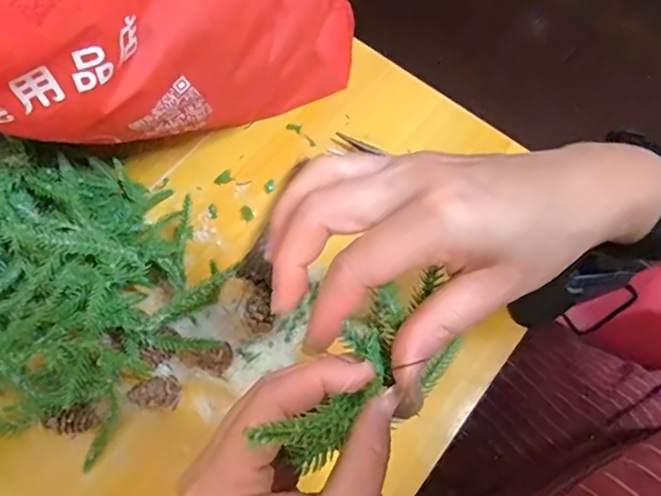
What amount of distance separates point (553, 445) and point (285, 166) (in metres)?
0.309

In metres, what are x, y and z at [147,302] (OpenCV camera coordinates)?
(-0.135, 0.040, 0.393)

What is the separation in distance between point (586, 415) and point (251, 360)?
267 mm

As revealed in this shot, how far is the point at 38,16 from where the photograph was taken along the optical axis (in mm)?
242

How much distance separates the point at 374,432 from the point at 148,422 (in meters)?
0.230

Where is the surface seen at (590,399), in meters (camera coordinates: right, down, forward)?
(0.208, 0.121, 0.427)

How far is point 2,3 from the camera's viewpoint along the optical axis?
22.7 centimetres

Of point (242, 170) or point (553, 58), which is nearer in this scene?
point (242, 170)

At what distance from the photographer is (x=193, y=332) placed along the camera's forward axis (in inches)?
15.17

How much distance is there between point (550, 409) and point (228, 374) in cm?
25.7

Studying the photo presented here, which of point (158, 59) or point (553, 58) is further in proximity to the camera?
point (553, 58)

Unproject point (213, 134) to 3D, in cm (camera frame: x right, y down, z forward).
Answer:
(-10.0, -9.7, 45.6)

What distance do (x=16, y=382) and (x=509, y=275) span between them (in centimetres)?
30.0

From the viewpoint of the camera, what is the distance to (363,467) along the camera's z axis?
0.627 ft

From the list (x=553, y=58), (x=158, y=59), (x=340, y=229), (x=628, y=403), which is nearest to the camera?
(x=340, y=229)

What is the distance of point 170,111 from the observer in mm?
364

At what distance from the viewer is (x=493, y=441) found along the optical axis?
1.424ft

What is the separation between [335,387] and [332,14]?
352 mm

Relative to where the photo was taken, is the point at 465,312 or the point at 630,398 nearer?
the point at 465,312

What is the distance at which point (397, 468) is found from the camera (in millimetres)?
406

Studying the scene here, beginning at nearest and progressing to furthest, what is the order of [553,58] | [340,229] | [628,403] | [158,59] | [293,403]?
[293,403]
[340,229]
[158,59]
[628,403]
[553,58]

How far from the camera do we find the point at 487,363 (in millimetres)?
402

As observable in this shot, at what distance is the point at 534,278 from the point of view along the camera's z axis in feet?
0.662
